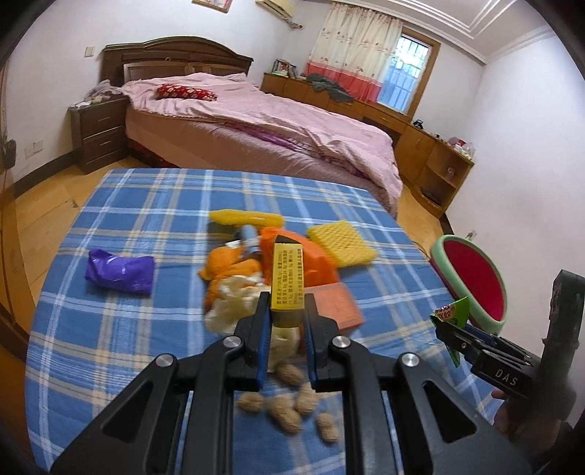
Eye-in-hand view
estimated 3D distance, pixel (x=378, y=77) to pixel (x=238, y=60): 2.00m
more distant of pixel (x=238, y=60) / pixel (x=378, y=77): Pixel (x=378, y=77)
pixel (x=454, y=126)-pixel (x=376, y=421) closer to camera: Pixel (x=376, y=421)
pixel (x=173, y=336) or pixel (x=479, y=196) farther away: Pixel (x=479, y=196)
